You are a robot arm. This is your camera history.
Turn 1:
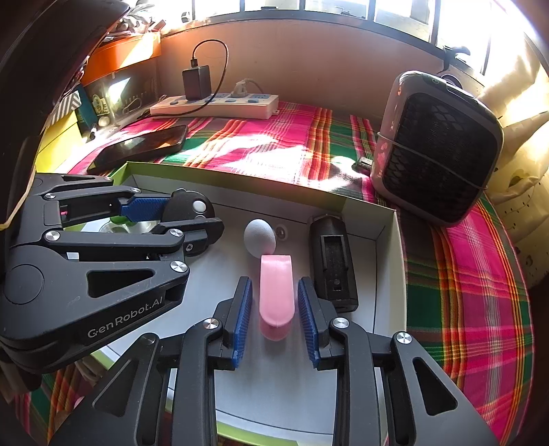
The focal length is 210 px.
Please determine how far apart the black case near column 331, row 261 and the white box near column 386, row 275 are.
0.040 m

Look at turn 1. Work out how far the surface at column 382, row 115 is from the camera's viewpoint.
0.352 m

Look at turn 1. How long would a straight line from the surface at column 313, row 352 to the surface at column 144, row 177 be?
0.198 m

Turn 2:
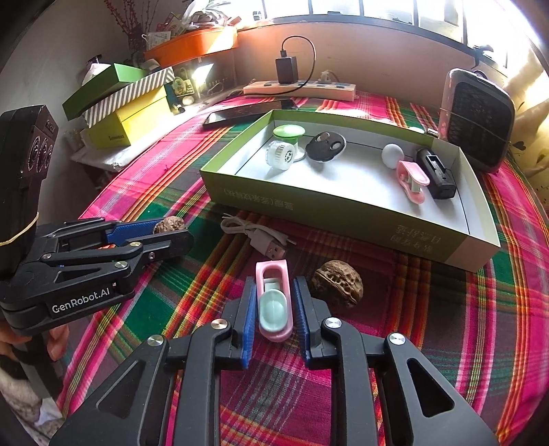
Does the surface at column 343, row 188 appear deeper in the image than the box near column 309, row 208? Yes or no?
yes

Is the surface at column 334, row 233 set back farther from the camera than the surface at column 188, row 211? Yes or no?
no

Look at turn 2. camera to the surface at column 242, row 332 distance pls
0.074 m

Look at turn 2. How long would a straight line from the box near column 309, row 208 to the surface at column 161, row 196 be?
0.166 m

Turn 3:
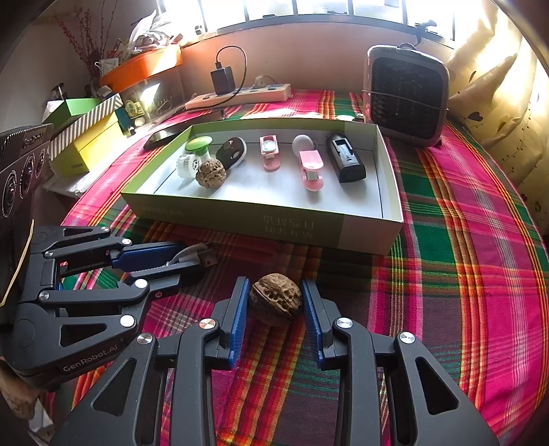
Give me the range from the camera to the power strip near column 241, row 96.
0.389 m

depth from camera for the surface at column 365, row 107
0.234 m

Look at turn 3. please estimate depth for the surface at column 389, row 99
0.196 m

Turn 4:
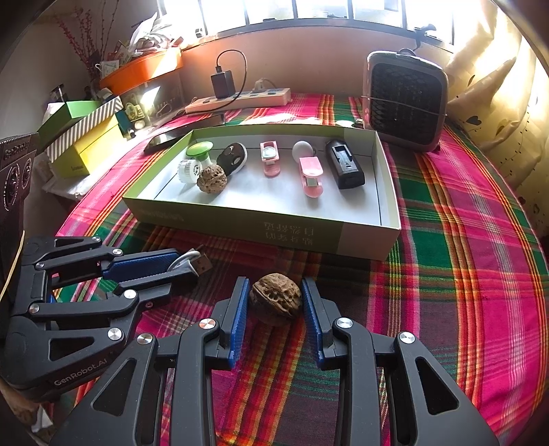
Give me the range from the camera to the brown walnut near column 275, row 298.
0.104 m

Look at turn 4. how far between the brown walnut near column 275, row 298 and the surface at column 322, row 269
0.050 m

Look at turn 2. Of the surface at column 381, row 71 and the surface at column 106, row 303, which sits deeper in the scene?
the surface at column 381, row 71

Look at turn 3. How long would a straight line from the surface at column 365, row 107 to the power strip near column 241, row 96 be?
0.277 m

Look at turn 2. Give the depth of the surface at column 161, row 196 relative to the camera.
0.211 m

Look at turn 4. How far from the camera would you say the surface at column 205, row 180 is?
0.187 m

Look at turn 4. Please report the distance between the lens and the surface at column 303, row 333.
0.115 m

